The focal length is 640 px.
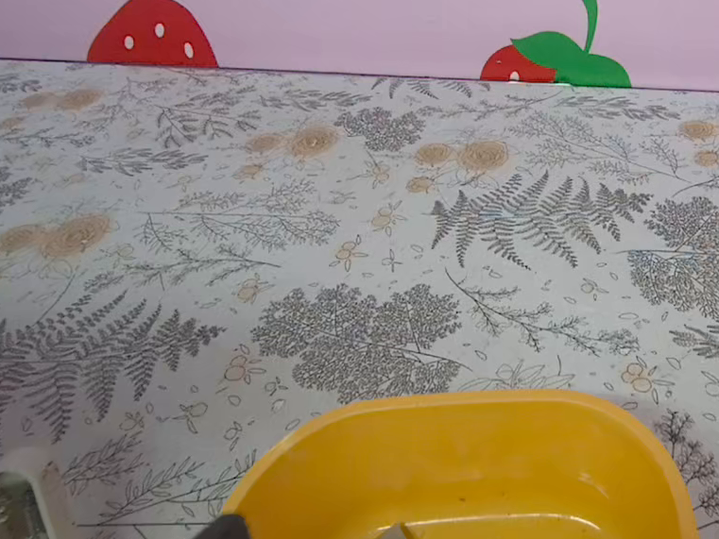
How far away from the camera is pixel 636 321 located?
0.342 meters

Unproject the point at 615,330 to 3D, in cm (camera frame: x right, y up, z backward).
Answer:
(14.4, -3.4, -34.2)

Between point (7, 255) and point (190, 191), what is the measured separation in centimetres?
11.6

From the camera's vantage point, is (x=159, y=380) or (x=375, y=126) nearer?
(x=159, y=380)

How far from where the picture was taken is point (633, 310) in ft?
1.143

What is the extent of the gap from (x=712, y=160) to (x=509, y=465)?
0.293 metres

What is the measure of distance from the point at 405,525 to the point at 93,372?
21.2 centimetres

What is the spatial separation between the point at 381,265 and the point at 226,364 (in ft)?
0.336

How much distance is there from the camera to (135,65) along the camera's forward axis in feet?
2.390

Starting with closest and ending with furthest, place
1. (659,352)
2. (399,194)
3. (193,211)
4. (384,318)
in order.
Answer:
(659,352) < (384,318) < (399,194) < (193,211)

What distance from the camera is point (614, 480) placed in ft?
0.814

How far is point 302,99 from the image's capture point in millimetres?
613

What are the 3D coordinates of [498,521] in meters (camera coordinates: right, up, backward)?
(0.062, -0.103, -0.284)

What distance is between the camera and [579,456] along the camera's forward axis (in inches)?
10.00

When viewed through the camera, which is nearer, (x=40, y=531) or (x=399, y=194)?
(x=40, y=531)

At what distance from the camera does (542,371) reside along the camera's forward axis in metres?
0.338

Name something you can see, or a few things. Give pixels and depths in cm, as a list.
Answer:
- yellow tray [471,412]: 25.8 cm
- counter [540,244]: 40.6 cm

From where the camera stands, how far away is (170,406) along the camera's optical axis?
1.278ft
